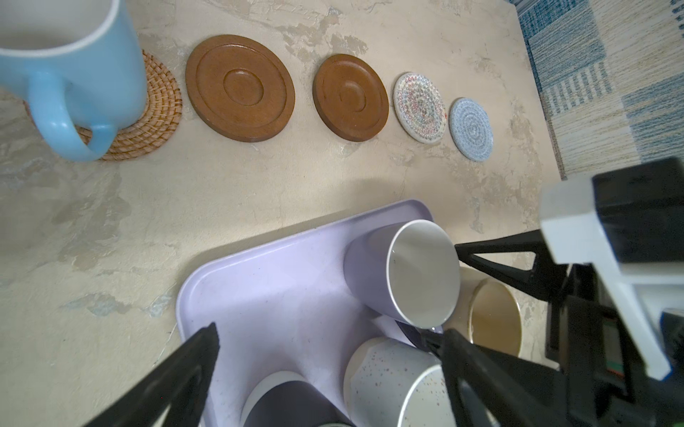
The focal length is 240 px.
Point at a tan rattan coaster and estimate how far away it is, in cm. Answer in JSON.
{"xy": [159, 107], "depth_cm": 22.1}
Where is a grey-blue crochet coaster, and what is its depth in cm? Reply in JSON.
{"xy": [470, 129], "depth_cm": 40.7}
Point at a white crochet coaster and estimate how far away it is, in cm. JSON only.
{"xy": [419, 107], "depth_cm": 36.5}
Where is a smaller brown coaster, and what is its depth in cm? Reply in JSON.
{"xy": [349, 98], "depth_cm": 31.2}
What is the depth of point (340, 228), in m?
0.278
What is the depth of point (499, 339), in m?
0.253
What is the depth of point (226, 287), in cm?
22.1
